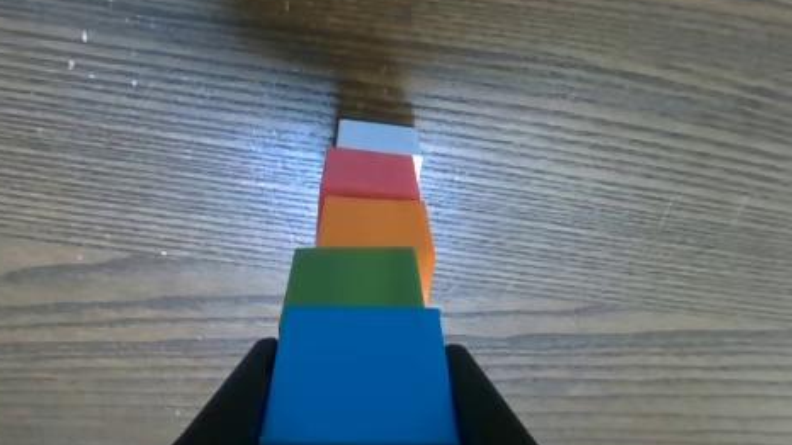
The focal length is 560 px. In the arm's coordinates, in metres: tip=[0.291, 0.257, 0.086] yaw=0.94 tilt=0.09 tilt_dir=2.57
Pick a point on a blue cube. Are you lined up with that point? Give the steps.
Blue cube: pixel (357, 401)
Going straight down, the gripper lands at: (361, 173)
Gap right in the image ≈ 0.000 m
Gap up in the image ≈ 0.014 m, ignoring height (the point only appears below the landing spot because of the viewpoint)
Image right, in the arm's axes = (cos(yaw), sin(yaw)) = (cos(0.94), sin(0.94)) = (0.590, 0.808)
Image up, in the arm's axes = (-sin(yaw), cos(yaw)) = (-0.808, 0.590)
Move = gap right × image right + gap up × image up = 0.000 × (0.590, 0.808) + 0.014 × (-0.808, 0.590) = (-0.011, 0.008) m
Goal = tip + move = (0.291, 0.257) + (-0.011, 0.008) = (0.280, 0.265) m
Distance to move = √((-0.011)² + 0.008²) = 0.014 m
Lined up (within 0.02 m)? 0.014 < 0.02, so yes
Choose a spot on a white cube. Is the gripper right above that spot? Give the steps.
White cube: pixel (378, 136)
Going straight down, the gripper lands at: (361, 173)
Gap right in the image ≈ 0.005 m
Gap up in the image ≈ 0.019 m
Image right, in the arm's axes = (cos(yaw), sin(yaw)) = (cos(0.94), sin(0.94)) = (0.590, 0.808)
Image up, in the arm's axes = (-sin(yaw), cos(yaw)) = (-0.808, 0.590)
Move = gap right × image right + gap up × image up = 0.005 × (0.590, 0.808) + 0.019 × (-0.808, 0.590) = (-0.012, 0.015) m
Goal = tip + move = (0.291, 0.257) + (-0.012, 0.015) = (0.279, 0.272) m
Distance to move = √((-0.012)² + 0.015²) = 0.019 m
Lined up (within 0.02 m)? 0.019 < 0.02, so yes
